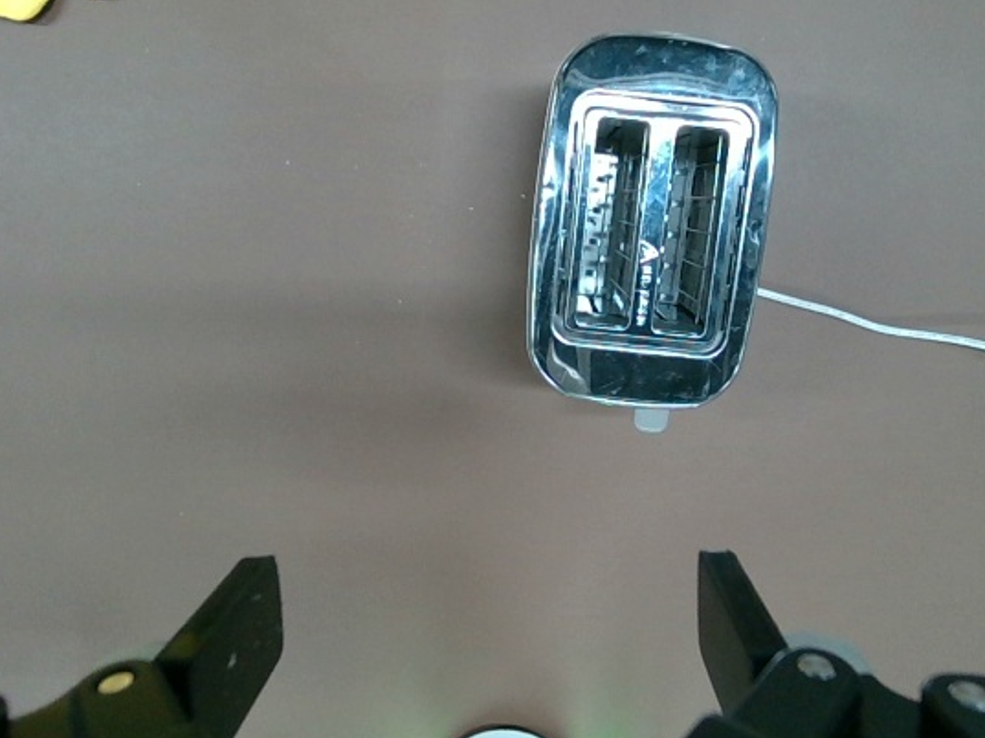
How far is the toaster near (653, 239) laterally from where the fingertips are? Answer in a sentence.

Seen from the wrist camera, the toaster near (653, 239) is offset from the fingertips by 9.3 cm right.

If the gripper moves 80 cm in the direction it points, is it still short of the toaster near (653, 239), or not? Write 1 for yes and 0 for no.

0

Say whether I should move up or down, in my camera's view, to point at the toaster near (653, 239). Answer in a sentence.

In the wrist camera frame, the gripper points at the toaster near (653, 239) by going up.

